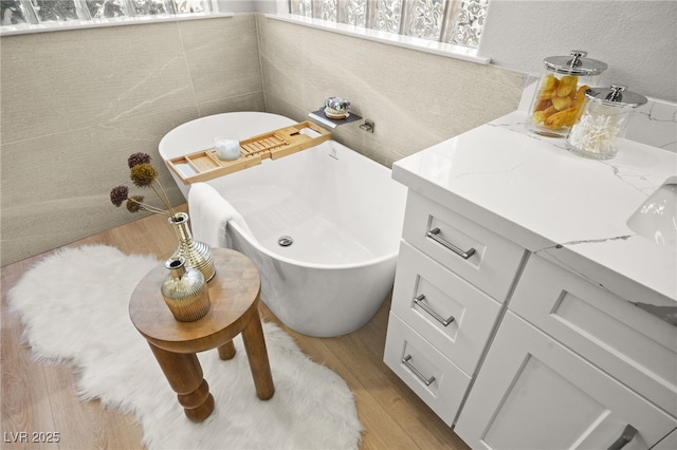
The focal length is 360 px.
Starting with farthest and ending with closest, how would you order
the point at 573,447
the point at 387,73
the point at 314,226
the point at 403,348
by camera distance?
1. the point at 314,226
2. the point at 387,73
3. the point at 403,348
4. the point at 573,447

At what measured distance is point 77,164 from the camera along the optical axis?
1.94 meters

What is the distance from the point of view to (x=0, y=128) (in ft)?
5.49

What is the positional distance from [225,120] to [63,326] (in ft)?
4.56

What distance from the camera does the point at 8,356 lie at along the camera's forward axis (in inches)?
59.6

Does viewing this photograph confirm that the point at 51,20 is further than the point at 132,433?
Yes

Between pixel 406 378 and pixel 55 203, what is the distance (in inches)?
79.4

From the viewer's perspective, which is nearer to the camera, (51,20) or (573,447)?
(573,447)

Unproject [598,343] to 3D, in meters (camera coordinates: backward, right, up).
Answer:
(-0.67, 0.48, -0.22)

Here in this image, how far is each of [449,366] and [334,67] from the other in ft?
4.83

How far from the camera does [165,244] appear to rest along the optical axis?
2072 millimetres

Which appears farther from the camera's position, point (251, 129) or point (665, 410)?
point (251, 129)

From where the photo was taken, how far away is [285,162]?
7.05 ft

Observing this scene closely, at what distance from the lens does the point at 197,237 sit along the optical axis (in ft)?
5.50

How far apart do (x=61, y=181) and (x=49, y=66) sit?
58cm

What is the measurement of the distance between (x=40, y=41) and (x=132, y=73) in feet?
1.24

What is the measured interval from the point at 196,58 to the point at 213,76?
14 centimetres

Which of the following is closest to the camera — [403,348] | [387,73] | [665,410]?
[665,410]

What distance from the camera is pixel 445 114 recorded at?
4.70 feet

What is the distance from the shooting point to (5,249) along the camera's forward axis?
1.91 m

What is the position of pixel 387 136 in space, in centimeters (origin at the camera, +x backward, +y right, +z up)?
(-173, 23, 42)

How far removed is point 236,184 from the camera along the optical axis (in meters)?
2.16

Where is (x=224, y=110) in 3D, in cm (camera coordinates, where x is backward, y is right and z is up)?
(-235, -74, 74)
